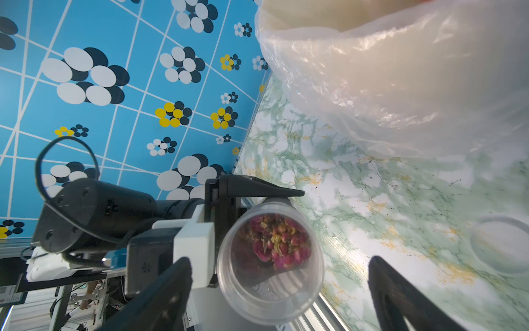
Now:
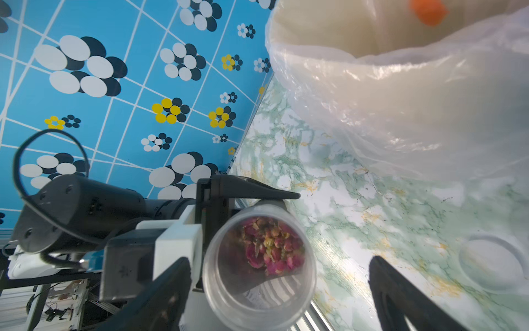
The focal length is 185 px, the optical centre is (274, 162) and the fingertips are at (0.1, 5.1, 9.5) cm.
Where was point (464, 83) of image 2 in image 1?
[453, 43]
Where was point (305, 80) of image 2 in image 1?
[295, 64]
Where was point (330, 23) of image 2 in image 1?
[320, 7]
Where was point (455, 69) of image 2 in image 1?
[441, 28]
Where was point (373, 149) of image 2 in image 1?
[368, 129]
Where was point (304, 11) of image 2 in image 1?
out of view
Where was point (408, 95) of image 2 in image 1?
[396, 63]
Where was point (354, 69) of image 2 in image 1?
[340, 43]
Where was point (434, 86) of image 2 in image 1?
[422, 50]
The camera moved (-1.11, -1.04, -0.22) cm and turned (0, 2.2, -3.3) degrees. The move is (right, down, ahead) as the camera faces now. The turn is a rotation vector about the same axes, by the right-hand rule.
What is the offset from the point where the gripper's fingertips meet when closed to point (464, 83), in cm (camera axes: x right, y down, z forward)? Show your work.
In image 1: (453, 43)
Lens distortion: small
Without the rotation = (453, 43) rotated by (0, -2.2, 3.3) degrees = (446, 57)
Disparity in y = 57 - 83 = -26 px
Pixels from centre = 57 - 162 = -105 px
Depth = (focal length * move down - pixels from centre * move ahead) / disparity = (185 * (-1.04) - (-105) * (-0.22)) / (-26) = (-192.4 - 23.1) / (-26) = -215.5 / (-26) = 8.3 cm
Right of the camera: about 8.5 cm
Down from the camera: about -3.3 cm
Offset = (right, down, depth) - fingertips = (8.5, -3.3, 8.3) - (0.1, 5.1, 9.5) = (8.4, -8.4, -1.2) cm
Would the fingertips close on that exact spot? no
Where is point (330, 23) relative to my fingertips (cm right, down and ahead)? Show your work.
In image 1: (320, 7)
Lens distortion: small, but non-square pixels can throw off triangulation
Depth: about 23.5 cm
Right of the camera: about 7.0 cm
Down from the camera: about -16.5 cm
Offset = (right, down, depth) - fingertips = (7.0, -16.5, 23.5) - (0.1, 5.1, 9.5) = (6.9, -21.6, 14.0) cm
Would the fingertips close on that exact spot? no
